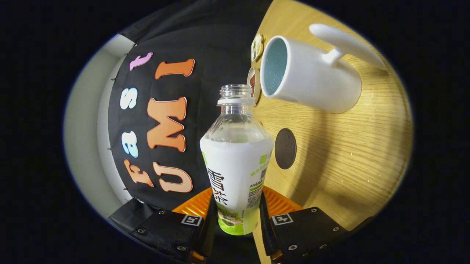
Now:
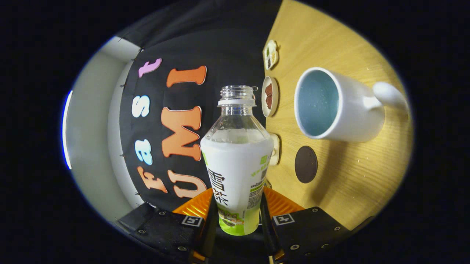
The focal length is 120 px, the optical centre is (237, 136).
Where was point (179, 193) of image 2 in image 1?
[165, 187]
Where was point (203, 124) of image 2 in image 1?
[188, 114]
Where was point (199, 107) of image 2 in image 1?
[184, 98]
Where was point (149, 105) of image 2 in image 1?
[137, 97]
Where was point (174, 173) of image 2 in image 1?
[159, 166]
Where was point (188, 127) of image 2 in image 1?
[173, 117]
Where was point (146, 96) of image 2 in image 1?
[134, 89]
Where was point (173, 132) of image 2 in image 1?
[158, 123]
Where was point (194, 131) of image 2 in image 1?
[178, 121]
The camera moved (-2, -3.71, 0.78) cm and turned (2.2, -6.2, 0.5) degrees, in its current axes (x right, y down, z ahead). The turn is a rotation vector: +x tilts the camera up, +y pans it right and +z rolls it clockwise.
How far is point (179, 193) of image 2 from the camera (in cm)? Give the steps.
Match in image 1: (165, 187)
Lens distortion: too large to triangulate
Depth ≈ 76.5 cm
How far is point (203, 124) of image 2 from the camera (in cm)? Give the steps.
Match in image 1: (188, 114)
Lens distortion: too large to triangulate
Depth ≈ 66.6 cm
